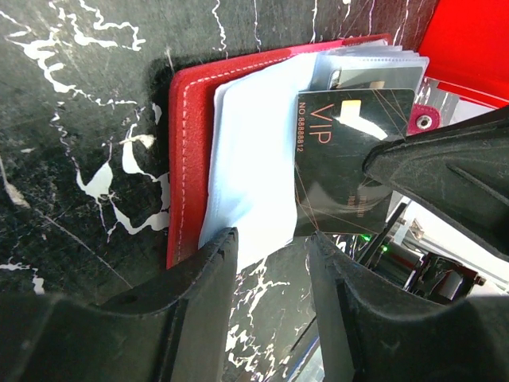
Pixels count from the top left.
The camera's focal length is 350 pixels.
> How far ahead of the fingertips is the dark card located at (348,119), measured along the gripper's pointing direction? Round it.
approx. 5 cm
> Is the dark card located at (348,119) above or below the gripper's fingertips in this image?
above
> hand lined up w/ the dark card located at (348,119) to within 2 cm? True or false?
false
